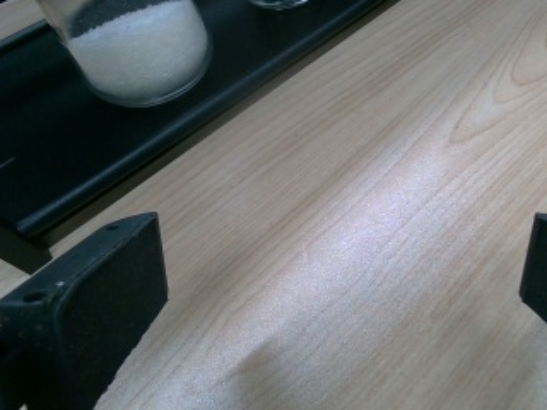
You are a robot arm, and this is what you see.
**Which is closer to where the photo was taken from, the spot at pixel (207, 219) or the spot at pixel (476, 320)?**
The spot at pixel (476, 320).

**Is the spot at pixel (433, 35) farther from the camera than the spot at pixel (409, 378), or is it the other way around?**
The spot at pixel (433, 35).

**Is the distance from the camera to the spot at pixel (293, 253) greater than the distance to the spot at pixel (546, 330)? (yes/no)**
Yes.

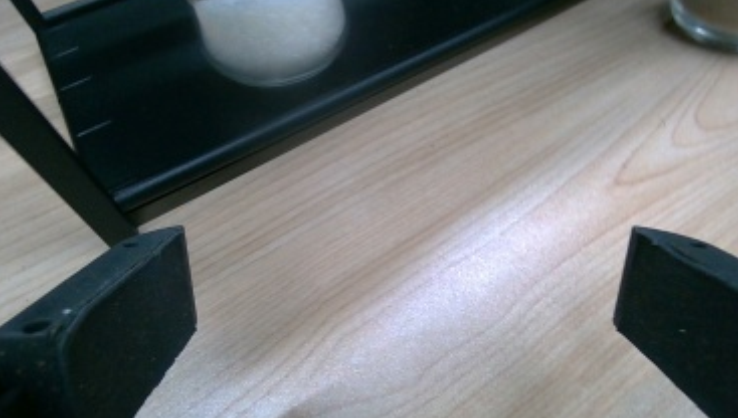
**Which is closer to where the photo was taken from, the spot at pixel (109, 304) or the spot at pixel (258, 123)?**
The spot at pixel (109, 304).

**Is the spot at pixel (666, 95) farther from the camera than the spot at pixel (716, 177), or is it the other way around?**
The spot at pixel (666, 95).

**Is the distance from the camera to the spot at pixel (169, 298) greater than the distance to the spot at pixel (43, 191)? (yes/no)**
No.

